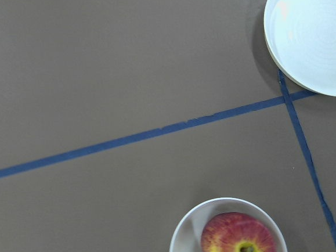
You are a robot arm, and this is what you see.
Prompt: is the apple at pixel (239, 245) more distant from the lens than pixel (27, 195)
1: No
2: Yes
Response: 1: No

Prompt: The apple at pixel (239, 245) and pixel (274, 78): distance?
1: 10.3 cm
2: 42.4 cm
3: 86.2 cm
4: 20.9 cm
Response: 4: 20.9 cm

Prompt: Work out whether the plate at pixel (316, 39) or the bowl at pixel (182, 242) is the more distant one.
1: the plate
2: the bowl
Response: 1: the plate

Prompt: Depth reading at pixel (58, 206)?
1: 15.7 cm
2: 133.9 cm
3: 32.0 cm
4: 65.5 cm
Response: 3: 32.0 cm

